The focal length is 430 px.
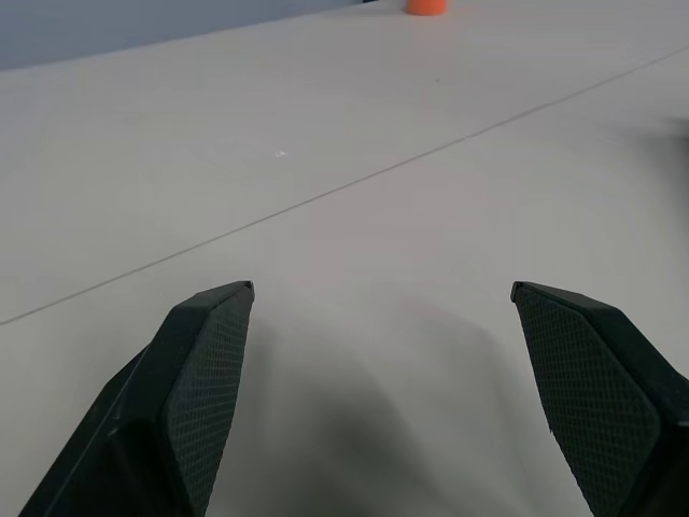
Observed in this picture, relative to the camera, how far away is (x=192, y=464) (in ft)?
0.213

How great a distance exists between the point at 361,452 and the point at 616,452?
0.063 meters

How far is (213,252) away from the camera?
177 millimetres

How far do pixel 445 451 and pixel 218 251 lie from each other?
0.117 metres

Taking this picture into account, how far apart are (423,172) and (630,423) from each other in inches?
6.85

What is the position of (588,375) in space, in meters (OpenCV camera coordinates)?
(0.042, 0.020, 0.072)

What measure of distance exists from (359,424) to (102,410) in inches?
2.83

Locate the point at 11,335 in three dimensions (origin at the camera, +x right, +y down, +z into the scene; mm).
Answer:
(-116, 26, 146)

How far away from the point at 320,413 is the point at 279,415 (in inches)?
0.44

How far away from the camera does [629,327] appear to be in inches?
2.75

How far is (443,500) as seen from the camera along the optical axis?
0.324ft

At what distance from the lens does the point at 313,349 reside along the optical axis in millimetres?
133

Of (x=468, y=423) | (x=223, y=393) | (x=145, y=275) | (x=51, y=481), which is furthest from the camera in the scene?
(x=145, y=275)

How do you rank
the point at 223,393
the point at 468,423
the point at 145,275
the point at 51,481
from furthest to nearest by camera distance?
the point at 145,275 → the point at 468,423 → the point at 223,393 → the point at 51,481

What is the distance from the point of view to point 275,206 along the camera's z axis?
0.662 feet

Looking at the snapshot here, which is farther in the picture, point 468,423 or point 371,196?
point 371,196

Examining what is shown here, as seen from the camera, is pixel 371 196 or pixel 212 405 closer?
pixel 212 405

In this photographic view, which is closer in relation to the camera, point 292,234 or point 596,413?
point 596,413

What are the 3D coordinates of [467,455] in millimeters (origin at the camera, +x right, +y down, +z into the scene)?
(31, 49, 106)

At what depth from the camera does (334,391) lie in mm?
123

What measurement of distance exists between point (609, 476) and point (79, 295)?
0.173 metres

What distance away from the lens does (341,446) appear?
0.111 meters

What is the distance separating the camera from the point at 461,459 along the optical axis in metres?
0.105
